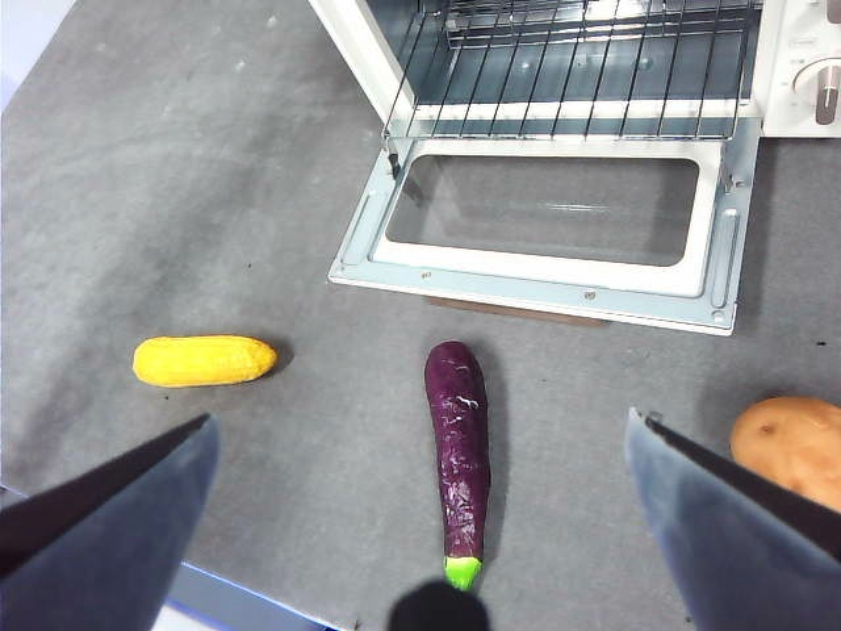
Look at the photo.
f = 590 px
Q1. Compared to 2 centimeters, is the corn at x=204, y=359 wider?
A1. Yes.

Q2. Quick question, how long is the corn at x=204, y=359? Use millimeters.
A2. 129 millimeters.

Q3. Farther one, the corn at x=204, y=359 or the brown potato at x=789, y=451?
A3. The corn.

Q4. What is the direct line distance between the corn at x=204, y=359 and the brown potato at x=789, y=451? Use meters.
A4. 0.408 meters.

